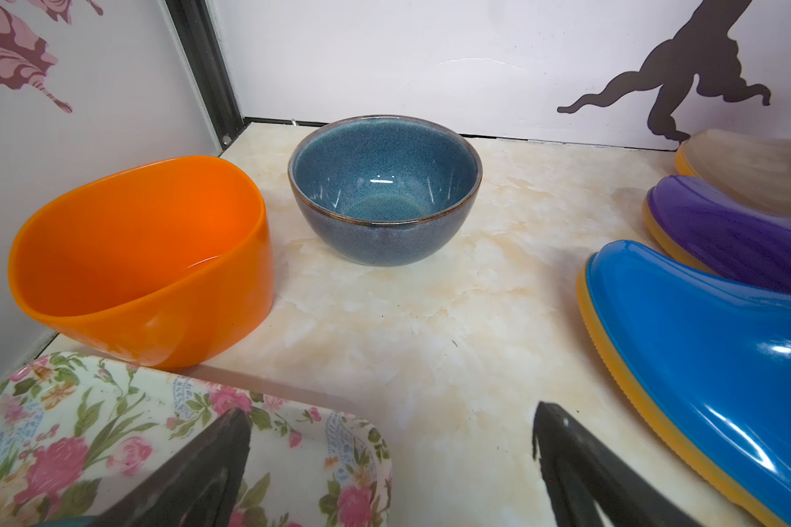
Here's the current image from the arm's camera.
The axial distance from the jaws to the grey-blue bowl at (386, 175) is 22 cm.
Horizontally, the floral tray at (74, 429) is offset from the gripper to the left.
Depth-wise, along the approach, the floral tray lies in front of the fingers by 4 cm.
Aligning the fingers with the floral tray, as seen in the wrist camera, takes a vertical move of 6 cm down.
